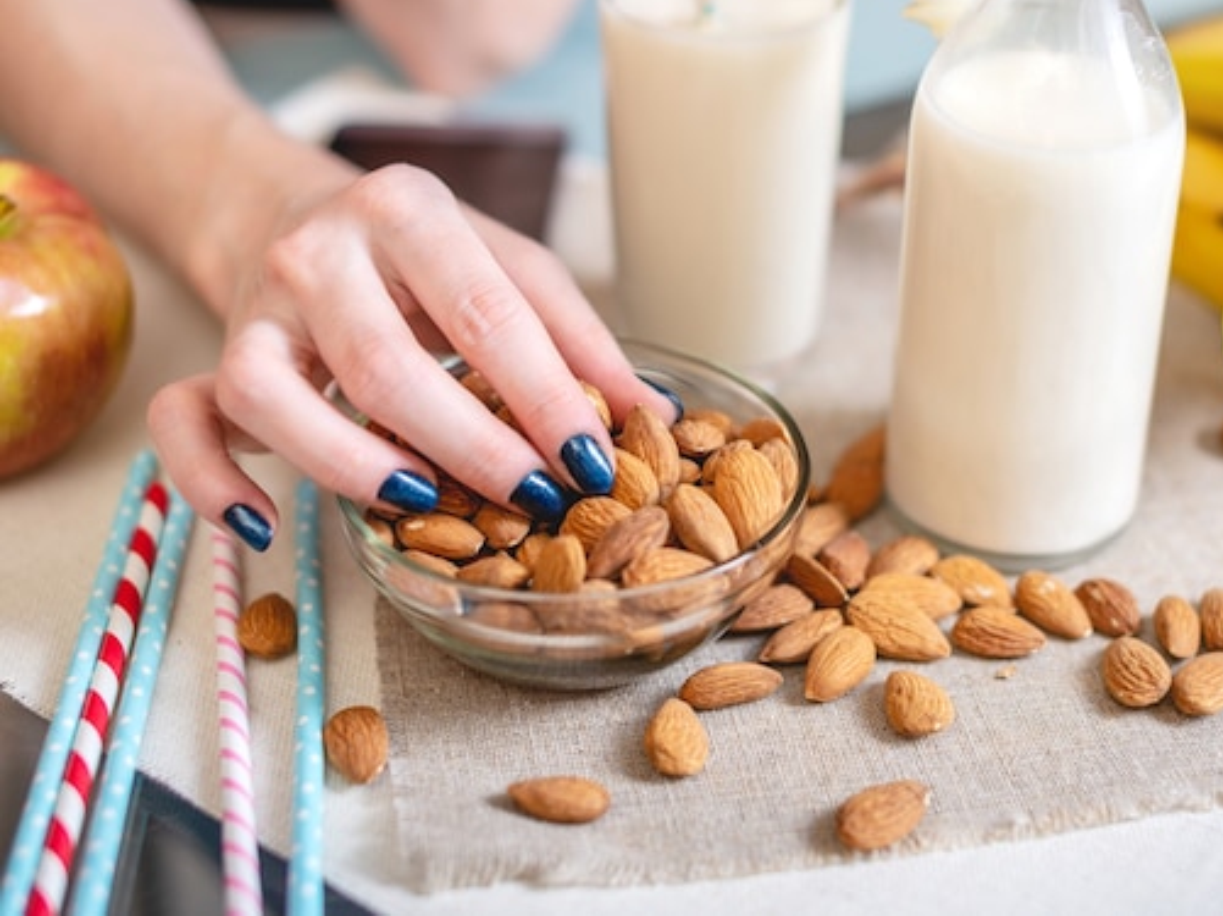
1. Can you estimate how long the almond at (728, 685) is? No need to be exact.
About 25 mm.
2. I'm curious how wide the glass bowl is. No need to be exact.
About 106 mm.
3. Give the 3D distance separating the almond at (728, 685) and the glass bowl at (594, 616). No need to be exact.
About 48 mm.
